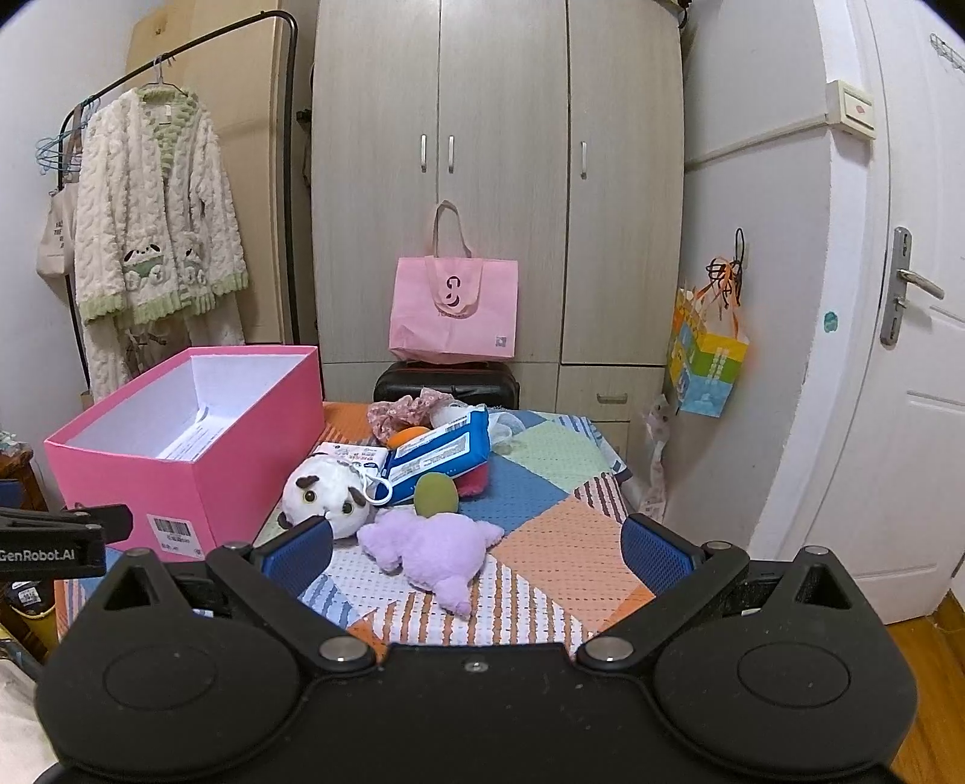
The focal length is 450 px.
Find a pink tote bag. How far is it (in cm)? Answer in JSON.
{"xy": [454, 308], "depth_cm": 109.5}
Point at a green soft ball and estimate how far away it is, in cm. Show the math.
Pixel: (436, 495)
Opposite edges: (413, 498), (456, 489)
Size in pixels = √((456 - 413)² + (498 - 489)²) = 44 px
Physical size ≈ 3.9 cm
Depth = focal length × physical size / size in pixels = 450 × 3.9 / 44 = 39.9 cm
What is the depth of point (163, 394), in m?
0.468
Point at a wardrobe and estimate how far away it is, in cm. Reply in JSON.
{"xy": [501, 181], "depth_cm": 106.8}
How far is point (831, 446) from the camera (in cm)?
65.5
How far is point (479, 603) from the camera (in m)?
0.311
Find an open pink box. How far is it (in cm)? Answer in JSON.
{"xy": [199, 477], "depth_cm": 27.3}
